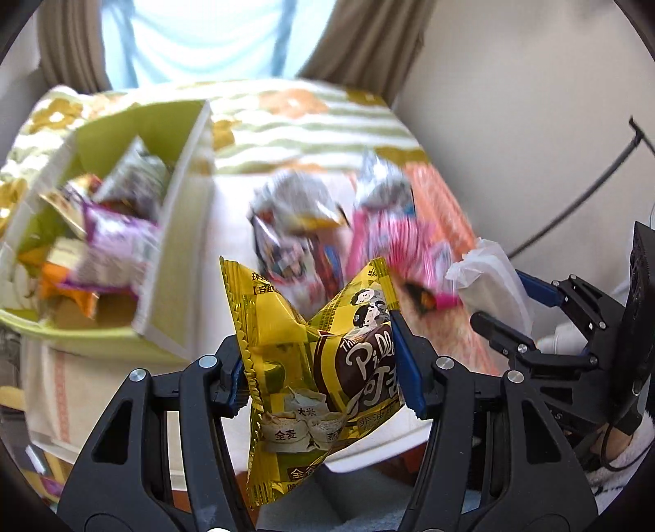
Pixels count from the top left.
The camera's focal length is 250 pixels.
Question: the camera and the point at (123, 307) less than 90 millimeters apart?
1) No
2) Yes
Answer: 1) No

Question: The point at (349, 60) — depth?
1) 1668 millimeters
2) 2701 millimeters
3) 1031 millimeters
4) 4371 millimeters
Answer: 3) 1031 millimeters

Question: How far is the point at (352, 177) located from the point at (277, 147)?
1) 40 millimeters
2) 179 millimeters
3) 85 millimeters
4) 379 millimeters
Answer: 4) 379 millimeters

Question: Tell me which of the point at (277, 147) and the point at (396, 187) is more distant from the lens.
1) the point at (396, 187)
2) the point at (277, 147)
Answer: 2) the point at (277, 147)

